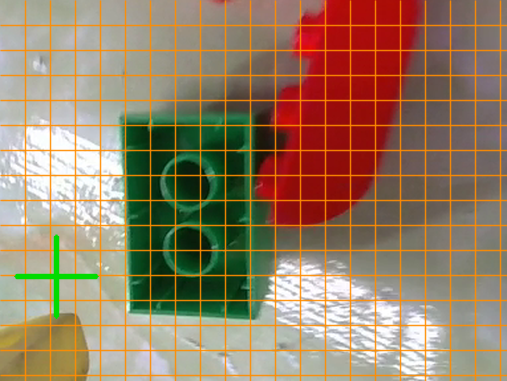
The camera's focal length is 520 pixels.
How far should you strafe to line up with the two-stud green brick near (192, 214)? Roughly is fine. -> Centering the tool tip on the two-stud green brick near (192, 214) calls for a sideways translation of 0.03 meters to the left.
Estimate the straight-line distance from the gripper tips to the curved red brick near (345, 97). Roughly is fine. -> The curved red brick near (345, 97) is located 0.05 meters from the end effector's fingertips.
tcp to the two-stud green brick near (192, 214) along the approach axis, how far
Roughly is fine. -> Along the tool axis, the two-stud green brick near (192, 214) sits beyond the tool tip by 0.04 meters.
